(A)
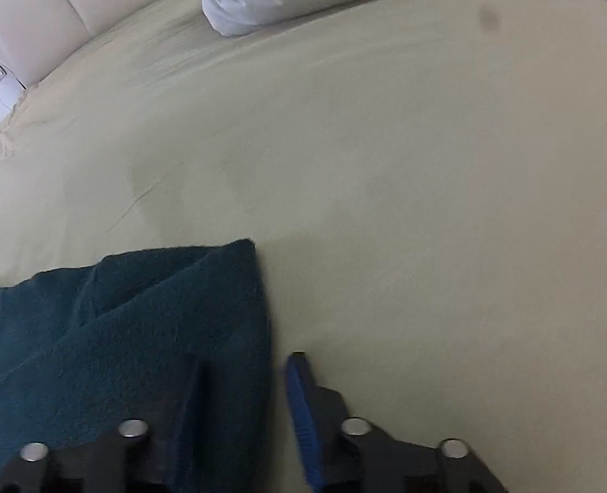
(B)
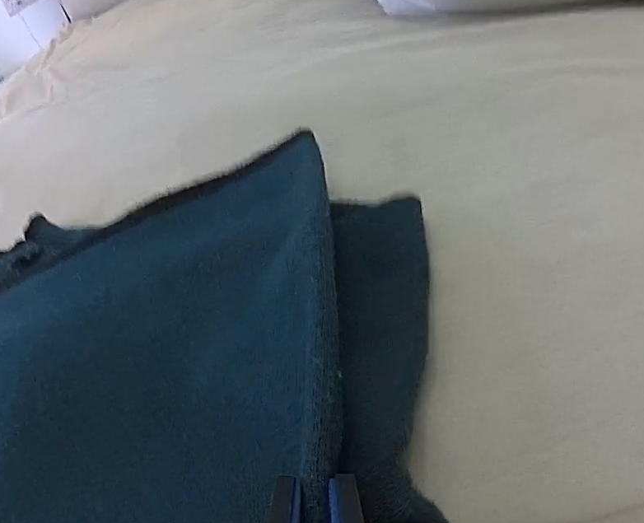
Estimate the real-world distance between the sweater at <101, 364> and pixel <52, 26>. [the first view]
about 161.2 cm

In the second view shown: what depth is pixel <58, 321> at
about 22.3 cm

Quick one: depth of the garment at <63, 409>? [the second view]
about 17.8 cm

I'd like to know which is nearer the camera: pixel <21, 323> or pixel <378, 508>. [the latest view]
pixel <378, 508>

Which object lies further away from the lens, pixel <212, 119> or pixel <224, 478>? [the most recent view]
pixel <212, 119>

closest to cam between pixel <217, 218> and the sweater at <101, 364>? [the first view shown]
the sweater at <101, 364>

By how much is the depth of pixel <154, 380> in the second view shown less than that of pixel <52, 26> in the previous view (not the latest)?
73.3 cm

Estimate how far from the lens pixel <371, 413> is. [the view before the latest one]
about 9.0 cm

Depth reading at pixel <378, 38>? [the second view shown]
about 42.4 cm

